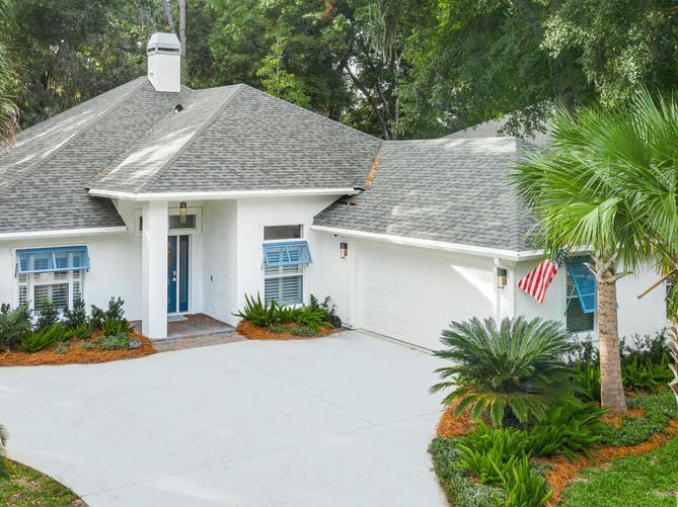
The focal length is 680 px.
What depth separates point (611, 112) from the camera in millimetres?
6410

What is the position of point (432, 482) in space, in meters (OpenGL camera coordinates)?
(1.07, -2.63, -8.00)

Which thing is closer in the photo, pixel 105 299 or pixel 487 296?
pixel 487 296

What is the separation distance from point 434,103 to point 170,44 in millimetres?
9547

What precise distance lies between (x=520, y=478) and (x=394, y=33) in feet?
60.5

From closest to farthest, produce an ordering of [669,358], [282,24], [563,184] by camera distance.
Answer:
[563,184]
[669,358]
[282,24]

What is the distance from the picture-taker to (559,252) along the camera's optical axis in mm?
11242

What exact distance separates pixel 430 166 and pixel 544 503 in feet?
33.1

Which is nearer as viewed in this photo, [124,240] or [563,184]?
[563,184]

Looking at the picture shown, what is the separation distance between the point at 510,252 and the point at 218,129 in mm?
8288

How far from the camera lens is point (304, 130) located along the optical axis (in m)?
18.0

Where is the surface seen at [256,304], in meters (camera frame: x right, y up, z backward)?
(-1.84, -1.12, -15.26)

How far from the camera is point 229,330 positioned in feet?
50.1

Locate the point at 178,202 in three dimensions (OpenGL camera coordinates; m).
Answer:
(-3.81, 1.22, -16.05)

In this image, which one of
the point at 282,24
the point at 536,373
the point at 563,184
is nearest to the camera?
the point at 563,184

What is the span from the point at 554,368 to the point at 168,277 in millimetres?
9987

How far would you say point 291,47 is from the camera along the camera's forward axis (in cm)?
3012

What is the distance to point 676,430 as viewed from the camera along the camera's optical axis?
31.5 ft

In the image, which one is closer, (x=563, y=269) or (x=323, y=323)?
(x=563, y=269)

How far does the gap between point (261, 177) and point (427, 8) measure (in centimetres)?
1052

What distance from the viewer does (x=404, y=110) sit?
2654cm

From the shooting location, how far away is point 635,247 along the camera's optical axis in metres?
5.70

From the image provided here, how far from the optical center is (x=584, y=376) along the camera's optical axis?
35.6 feet
